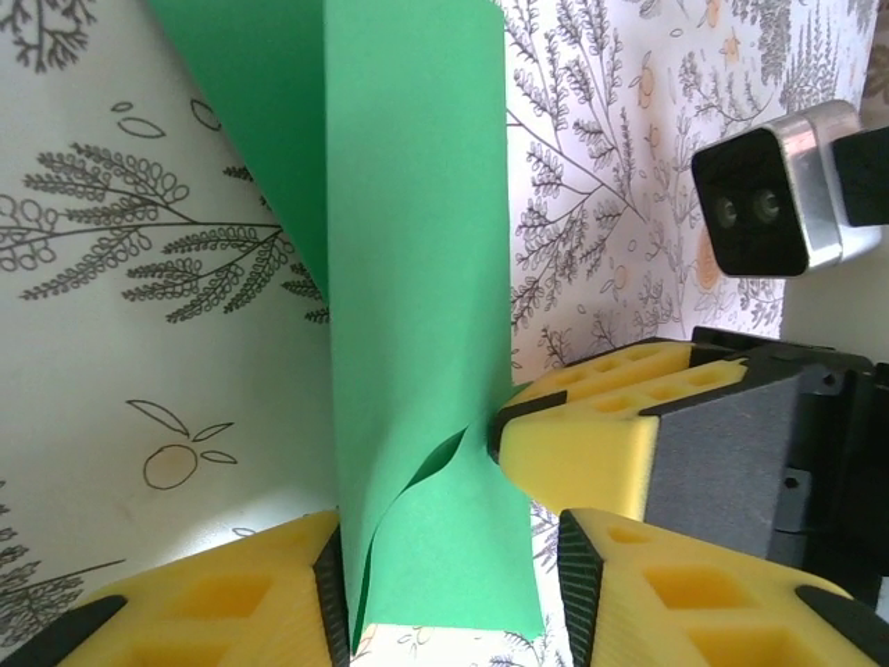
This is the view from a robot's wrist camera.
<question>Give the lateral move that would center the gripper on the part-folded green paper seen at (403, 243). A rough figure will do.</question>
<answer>1 centimetre to the left</answer>
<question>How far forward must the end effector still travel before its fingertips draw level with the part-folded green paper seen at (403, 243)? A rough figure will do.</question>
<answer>3 centimetres</answer>
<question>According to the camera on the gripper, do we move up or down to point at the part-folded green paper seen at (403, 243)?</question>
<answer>Up</answer>
